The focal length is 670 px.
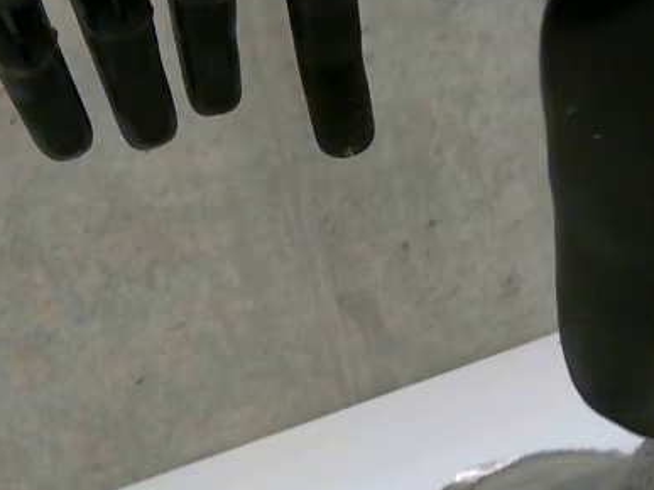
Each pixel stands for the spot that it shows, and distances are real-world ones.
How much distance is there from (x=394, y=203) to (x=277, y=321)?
17.8 centimetres

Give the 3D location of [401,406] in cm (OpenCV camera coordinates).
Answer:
(7.7, 16.7, 67.9)

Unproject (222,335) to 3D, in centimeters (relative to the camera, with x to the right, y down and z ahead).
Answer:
(-10.8, 9.4, 68.0)

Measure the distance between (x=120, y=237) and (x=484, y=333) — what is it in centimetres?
41.2

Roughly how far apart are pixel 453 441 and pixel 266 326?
22.9 centimetres

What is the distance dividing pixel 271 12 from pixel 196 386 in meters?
0.385

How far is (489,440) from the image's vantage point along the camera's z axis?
0.559m

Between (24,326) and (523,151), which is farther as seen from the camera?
(523,151)

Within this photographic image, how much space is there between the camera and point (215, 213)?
672 mm

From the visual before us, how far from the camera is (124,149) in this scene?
644mm

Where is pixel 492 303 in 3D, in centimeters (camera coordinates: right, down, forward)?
(18.9, 6.7, 75.8)

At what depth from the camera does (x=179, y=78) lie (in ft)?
2.136

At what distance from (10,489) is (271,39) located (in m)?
0.515

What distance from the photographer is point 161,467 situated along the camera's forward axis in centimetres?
67.1

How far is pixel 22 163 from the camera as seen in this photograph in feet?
2.041

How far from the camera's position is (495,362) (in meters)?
0.736

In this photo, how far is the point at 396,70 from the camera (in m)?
0.711

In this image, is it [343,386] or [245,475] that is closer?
[245,475]

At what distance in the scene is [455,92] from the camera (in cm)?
73.0

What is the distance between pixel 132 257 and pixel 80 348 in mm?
103
